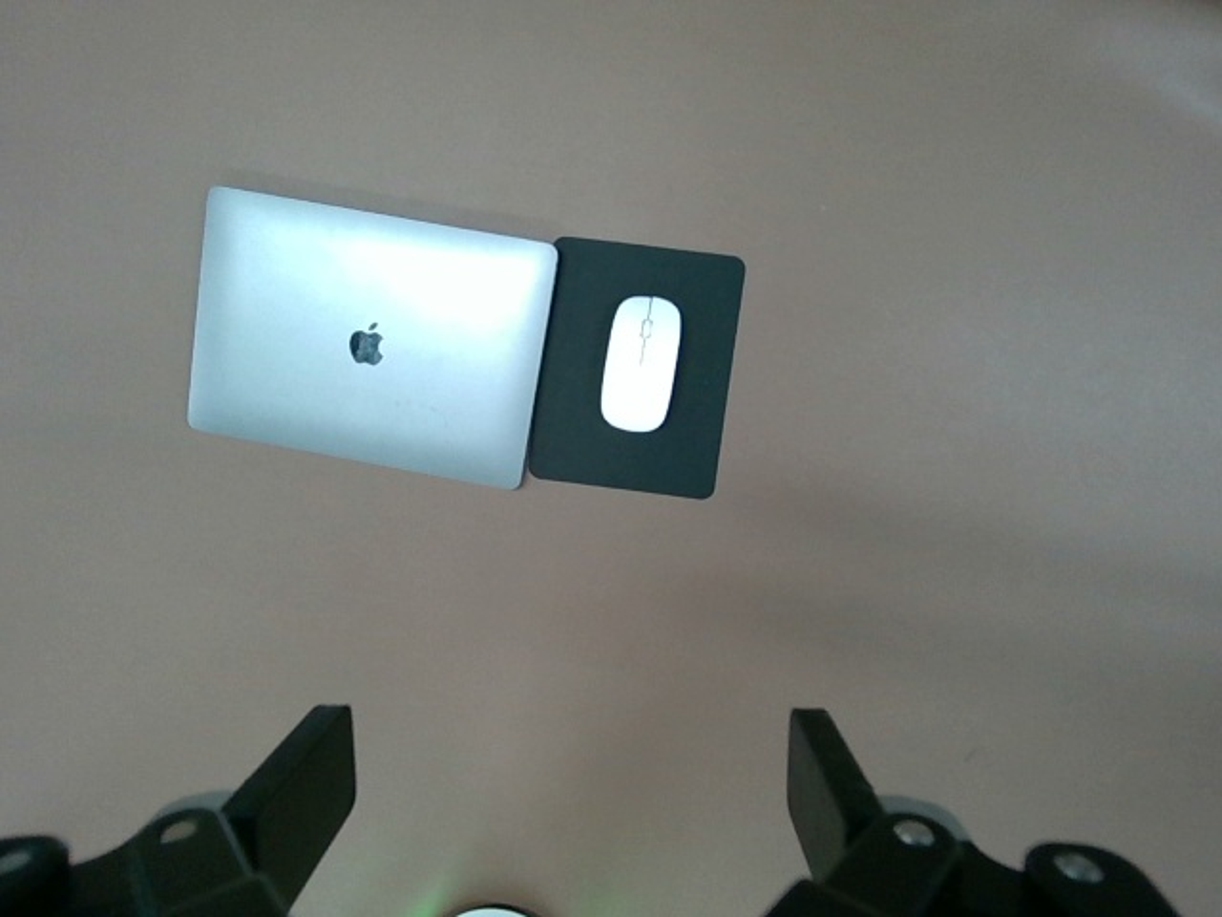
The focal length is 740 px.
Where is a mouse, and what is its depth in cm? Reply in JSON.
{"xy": [646, 329], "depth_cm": 62.5}
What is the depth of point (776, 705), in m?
0.68
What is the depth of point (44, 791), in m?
0.72
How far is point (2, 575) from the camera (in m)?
0.69
